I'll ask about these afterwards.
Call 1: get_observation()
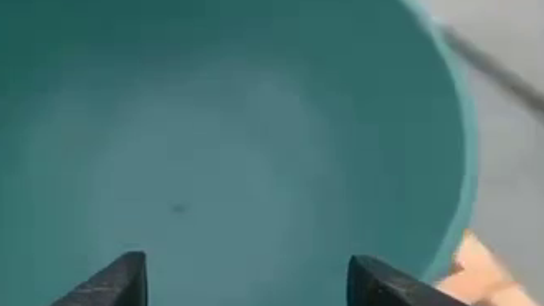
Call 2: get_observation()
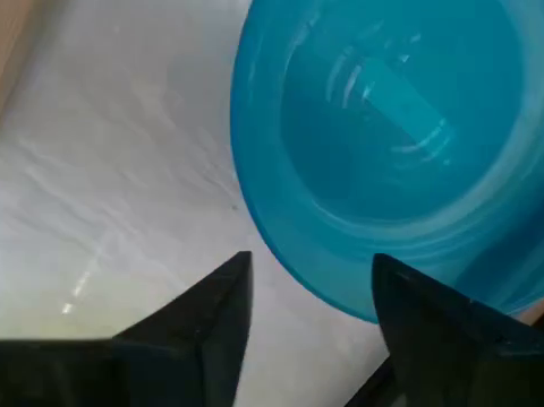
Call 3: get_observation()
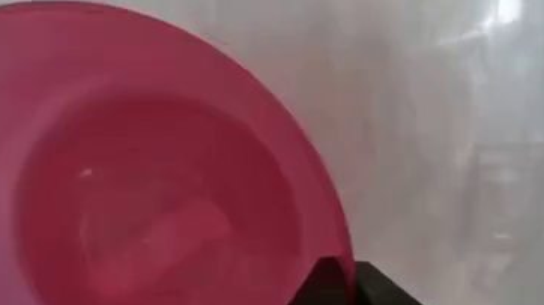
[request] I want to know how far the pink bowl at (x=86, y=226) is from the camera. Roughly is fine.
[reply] About 6 inches
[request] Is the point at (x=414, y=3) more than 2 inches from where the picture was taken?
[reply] Yes
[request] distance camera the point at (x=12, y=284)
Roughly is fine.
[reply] About 6 inches
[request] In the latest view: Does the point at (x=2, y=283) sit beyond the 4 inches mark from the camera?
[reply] Yes
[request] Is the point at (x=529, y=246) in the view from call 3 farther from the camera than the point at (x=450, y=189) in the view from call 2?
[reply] No
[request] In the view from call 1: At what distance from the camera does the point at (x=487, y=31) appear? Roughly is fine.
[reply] About 81 inches
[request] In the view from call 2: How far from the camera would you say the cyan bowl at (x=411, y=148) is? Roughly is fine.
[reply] About 6 inches
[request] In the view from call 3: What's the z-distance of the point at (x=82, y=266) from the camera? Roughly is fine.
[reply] About 6 inches
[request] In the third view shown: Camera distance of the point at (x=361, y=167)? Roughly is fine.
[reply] About 5 inches
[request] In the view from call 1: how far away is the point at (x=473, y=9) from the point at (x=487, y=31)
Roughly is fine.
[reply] About 6 inches
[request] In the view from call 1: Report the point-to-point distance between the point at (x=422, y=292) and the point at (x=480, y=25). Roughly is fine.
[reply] About 86 inches
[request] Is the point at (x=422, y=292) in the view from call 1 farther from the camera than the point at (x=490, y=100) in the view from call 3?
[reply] No
